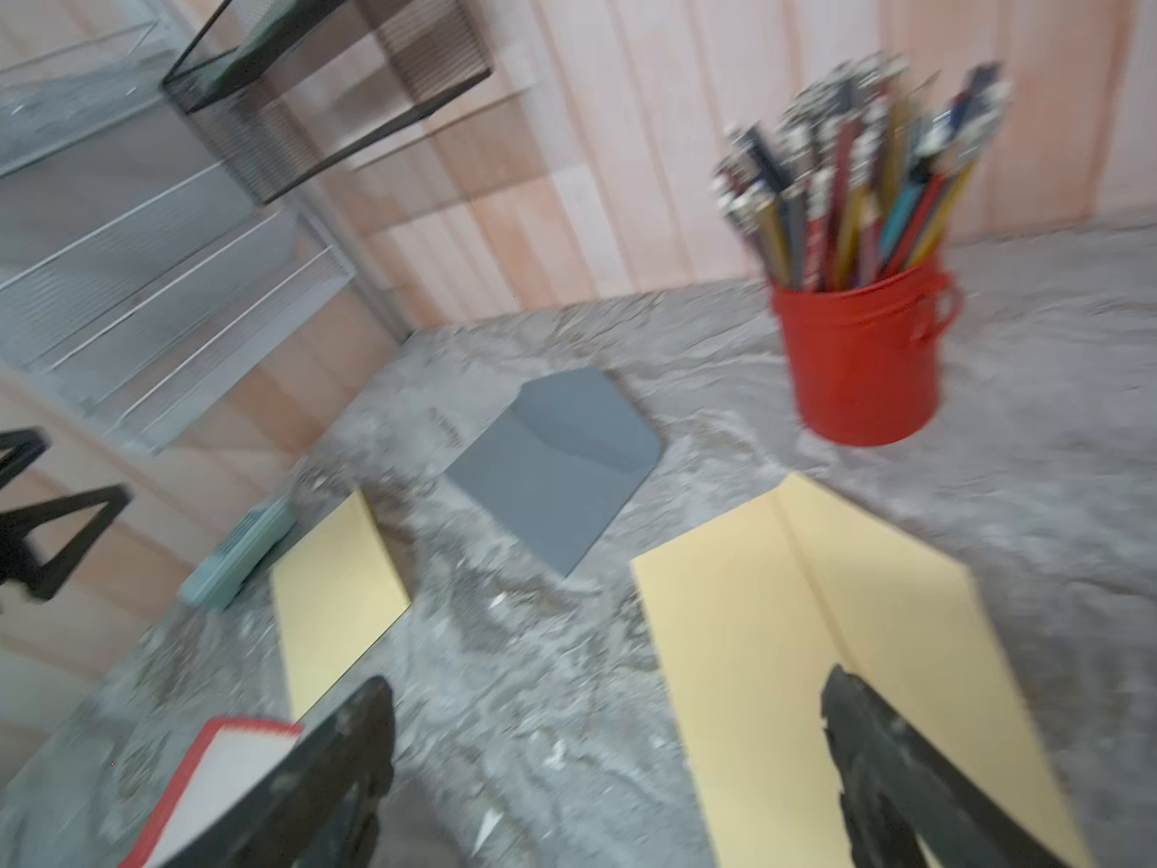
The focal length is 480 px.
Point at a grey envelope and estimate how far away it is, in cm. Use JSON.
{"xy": [568, 450], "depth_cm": 46.5}
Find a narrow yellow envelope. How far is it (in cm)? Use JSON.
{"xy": [337, 586], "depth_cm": 47.7}
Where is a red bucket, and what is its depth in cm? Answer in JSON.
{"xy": [863, 335], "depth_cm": 26.9}
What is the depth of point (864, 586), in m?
0.27
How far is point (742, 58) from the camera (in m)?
0.41
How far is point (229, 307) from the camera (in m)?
0.64
